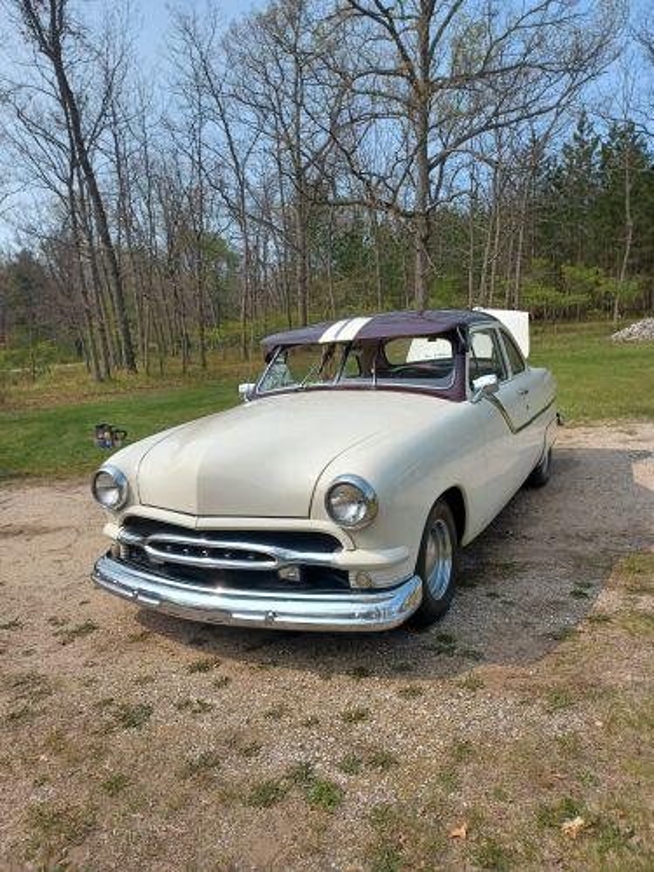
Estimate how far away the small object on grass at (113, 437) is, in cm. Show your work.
Edges: (94, 436), (127, 436)
Physical span ≈ 28.3 cm
Apparent span = 127 − 94 = 33 px
Focal length ≈ 680 px
Depth = focal length × physical span ÷ apparent span = 680 × 28.3 ÷ 33 = 583.2 cm
